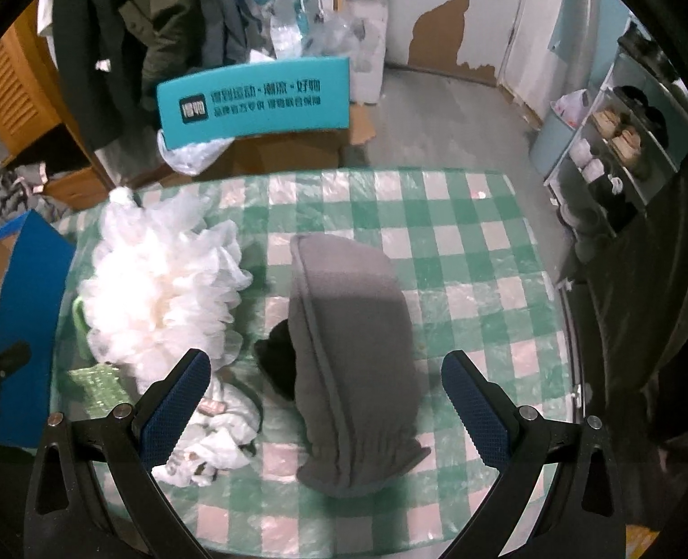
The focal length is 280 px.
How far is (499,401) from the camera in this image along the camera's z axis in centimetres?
7.1

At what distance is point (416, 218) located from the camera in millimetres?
298

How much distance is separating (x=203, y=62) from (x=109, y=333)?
48.6cm

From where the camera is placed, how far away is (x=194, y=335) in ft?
0.536

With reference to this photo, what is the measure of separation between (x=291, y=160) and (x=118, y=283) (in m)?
0.455

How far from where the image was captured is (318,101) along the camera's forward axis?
0.399m

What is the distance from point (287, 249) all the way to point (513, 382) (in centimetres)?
26.9

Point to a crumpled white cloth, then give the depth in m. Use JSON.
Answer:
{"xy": [217, 439], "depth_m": 0.171}

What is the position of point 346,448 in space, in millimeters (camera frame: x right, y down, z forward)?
(3, 106, 151)

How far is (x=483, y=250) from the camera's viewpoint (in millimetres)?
281

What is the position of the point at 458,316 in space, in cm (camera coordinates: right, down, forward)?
(11.4, 3.6, 25.8)

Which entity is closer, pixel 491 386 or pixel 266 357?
pixel 491 386

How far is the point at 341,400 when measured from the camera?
0.553 ft

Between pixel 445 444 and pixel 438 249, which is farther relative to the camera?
pixel 438 249

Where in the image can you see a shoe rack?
[617, 132]

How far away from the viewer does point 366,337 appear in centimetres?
19.7

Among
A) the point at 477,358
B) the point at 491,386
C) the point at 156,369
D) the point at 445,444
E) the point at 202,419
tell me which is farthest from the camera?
the point at 477,358

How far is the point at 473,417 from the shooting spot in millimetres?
78

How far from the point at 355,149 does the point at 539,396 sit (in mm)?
880
